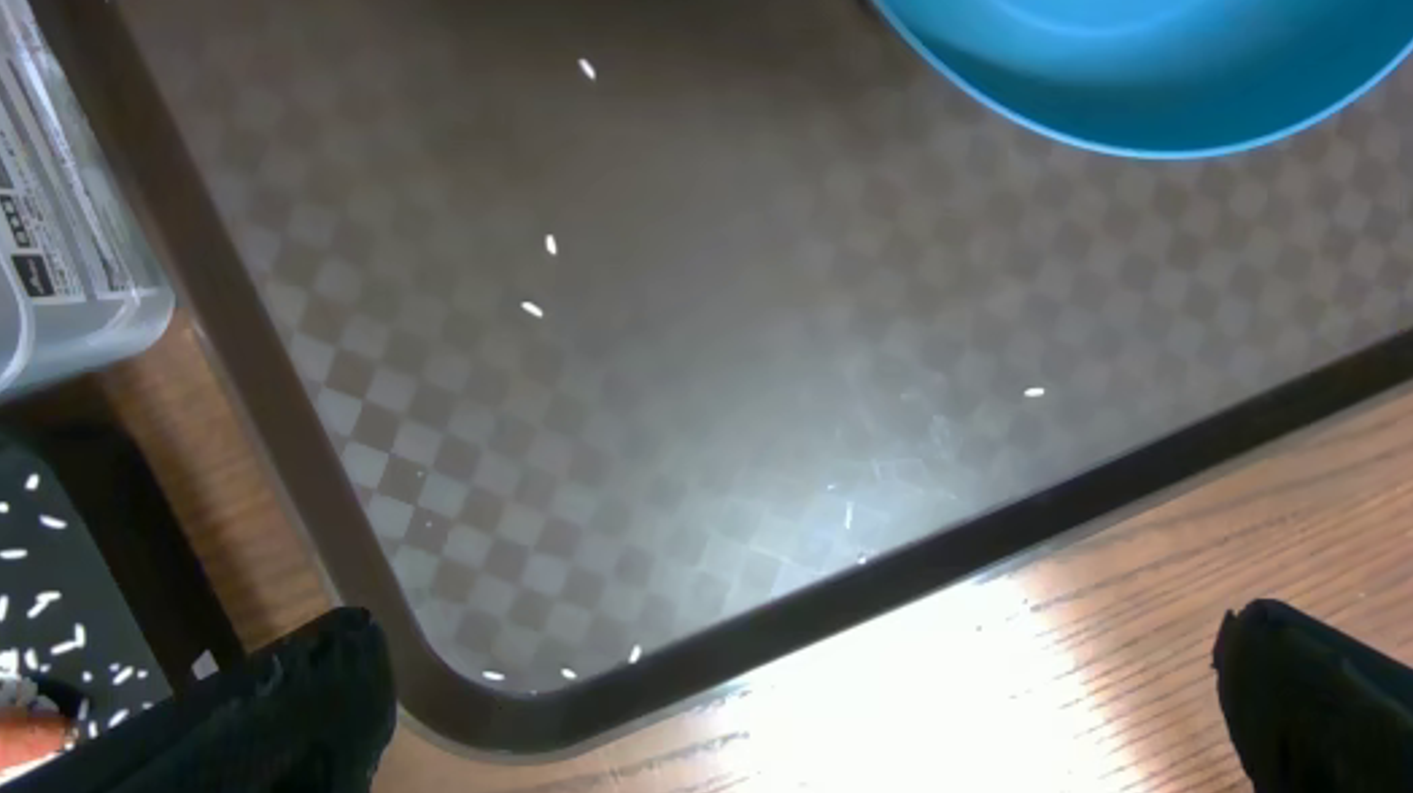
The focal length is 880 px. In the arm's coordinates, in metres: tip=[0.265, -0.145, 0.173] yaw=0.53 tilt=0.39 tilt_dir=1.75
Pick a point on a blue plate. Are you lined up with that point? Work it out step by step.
Blue plate: pixel (1166, 4)
Spot straight below the gripper: (714, 398)
Error right in the image ~ 0.143 m
Error up in the image ~ 0.125 m
Image right, in the arm's axes = (cos(yaw), sin(yaw)) = (cos(0.53), sin(0.53)) = (0.863, 0.506)
Image up, in the arm's axes = (-sin(yaw), cos(yaw)) = (-0.506, 0.863)
Move = error right * image right + error up * image up = 0.143 * (0.863, 0.506) + 0.125 * (-0.506, 0.863) = (0.060, 0.180) m
Goal = tip + move = (0.265, -0.145) + (0.060, 0.180) = (0.325, 0.035) m
Length of the move = sqrt(0.060**2 + 0.180**2) = 0.190 m
Lined up (within 0.02 m)? 0.190 >= 0.02, so no
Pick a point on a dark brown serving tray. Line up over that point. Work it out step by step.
Dark brown serving tray: pixel (713, 341)
Spot straight below the gripper: (714, 398)
Error right in the image ~ 0.000 m
Error up in the image ~ 0.017 m
Image right, in the arm's axes = (cos(yaw), sin(yaw)) = (cos(0.53), sin(0.53)) = (0.863, 0.506)
Image up, in the arm's axes = (-sin(yaw), cos(yaw)) = (-0.506, 0.863)
Move = error right * image right + error up * image up = 0.000 * (0.863, 0.506) + 0.017 * (-0.506, 0.863) = (-0.009, 0.015) m
Goal = tip + move = (0.265, -0.145) + (-0.009, 0.015) = (0.256, -0.130) m
Length of the move = sqrt((-0.009)**2 + 0.015**2) = 0.017 m
Lined up already (within 0.02 m)? 0.017 < 0.02, so yes
